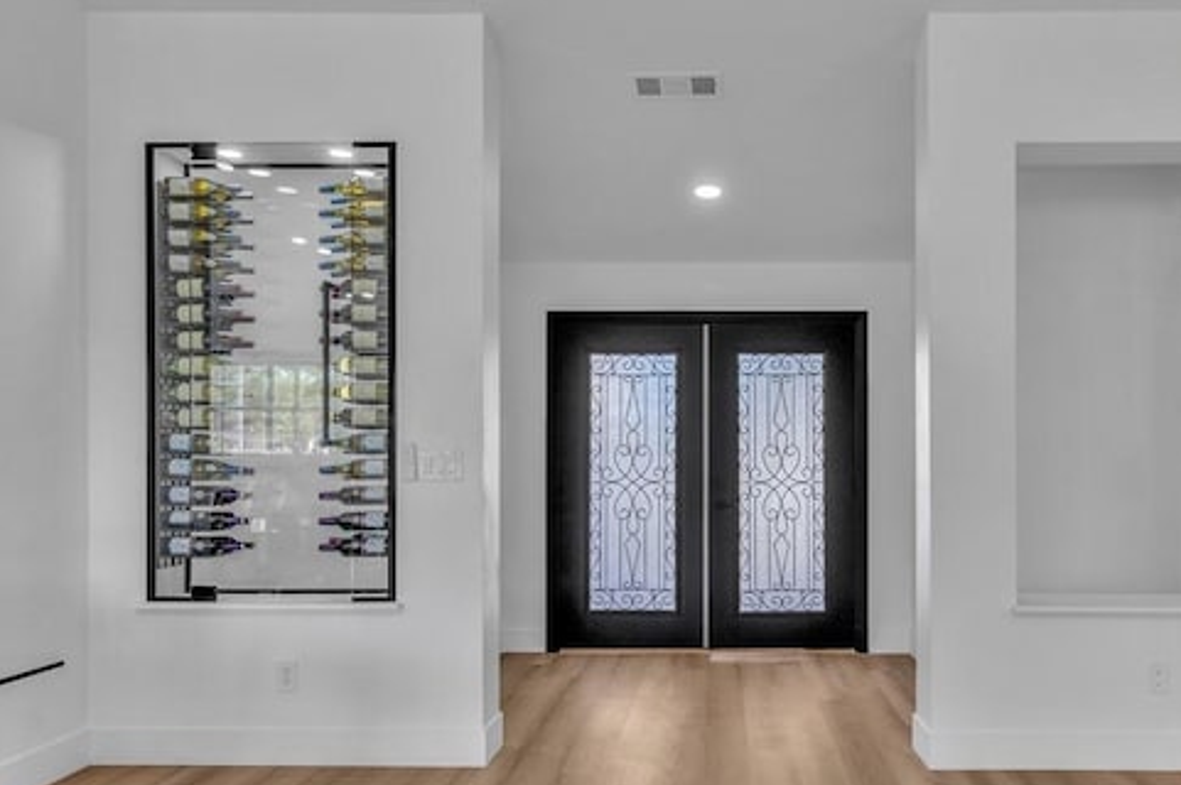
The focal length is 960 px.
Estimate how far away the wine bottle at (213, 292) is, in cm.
353.5
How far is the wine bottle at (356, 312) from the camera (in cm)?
351.4
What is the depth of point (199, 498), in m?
3.53
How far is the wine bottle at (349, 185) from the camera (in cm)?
351.8
